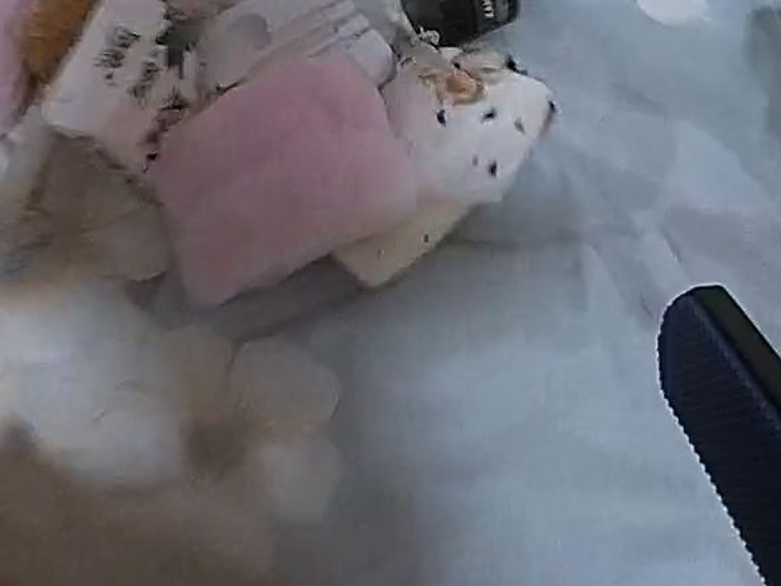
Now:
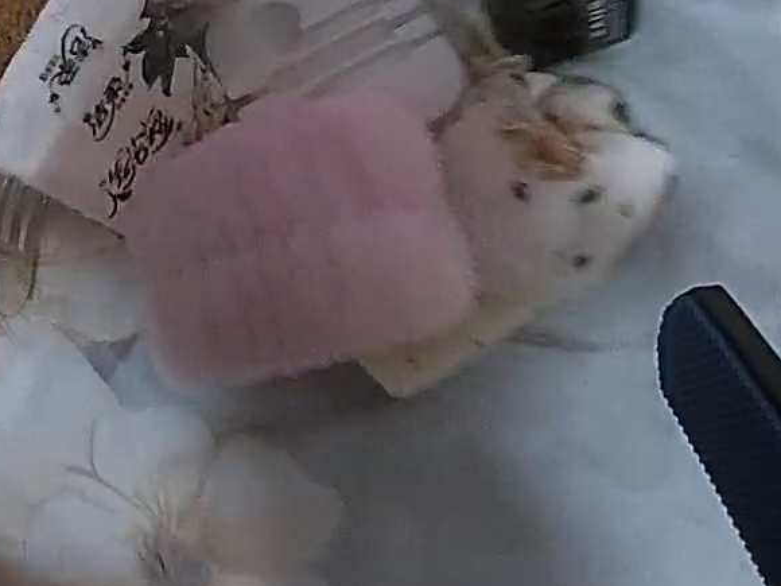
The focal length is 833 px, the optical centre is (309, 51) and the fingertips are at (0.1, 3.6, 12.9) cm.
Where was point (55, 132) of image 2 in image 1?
[110, 104]
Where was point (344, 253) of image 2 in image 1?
[318, 194]
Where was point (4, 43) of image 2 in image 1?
[49, 55]
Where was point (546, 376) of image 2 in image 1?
[481, 270]
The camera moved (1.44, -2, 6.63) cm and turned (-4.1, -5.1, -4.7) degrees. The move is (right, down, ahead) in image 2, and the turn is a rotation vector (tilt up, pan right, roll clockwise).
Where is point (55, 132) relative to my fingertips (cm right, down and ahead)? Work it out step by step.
Match in image 1: (110, 104)
Lens distortion: small
Without the rotation = (110, 104) rotated by (4.1, 5.1, 4.7) degrees = (186, 31)
Disparity in x = 186 - 55 = 131 px
Pixels from centre = 186 - 309 = -123 px
Depth = (focal length * move right - pixels from centre * move ahead) / disparity = (833 * 1.44 - (-123) * 6.63) / 131 = (1199.52 - (-815.49)) / 131 = 2015.01 / 131 = 15.4 cm
Right of the camera: about -4.9 cm
Down from the camera: about 1.6 cm
Offset = (right, down, depth) - fingertips = (-4.9, 1.6, 15.4) - (0.1, 3.6, 12.9) = (-5.0, -2.0, 2.5) cm
Would the fingertips close on that exact spot? no
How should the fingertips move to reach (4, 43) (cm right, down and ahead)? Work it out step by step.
Match in image 1: (49, 55)
Lens distortion: small
Without the rotation = (49, 55) rotated by (4.1, 5.1, 4.7) degrees = (131, -22)
Disparity in x = 131 - 4 = 127 px
Pixels from centre = 131 - 309 = -178 px
Depth = (focal length * move right - pixels from centre * move ahead) / disparity = (833 * 1.44 - (-178) * 6.63) / 127 = (1199.52 - (-1180.14)) / 127 = 2379.66 / 127 = 18.7 cm
Right of the camera: about -7.2 cm
Down from the camera: about -0.2 cm
Offset = (right, down, depth) - fingertips = (-7.2, -0.2, 18.7) - (0.1, 3.6, 12.9) = (-7.3, -3.8, 5.8) cm
Would the fingertips close on that exact spot? no
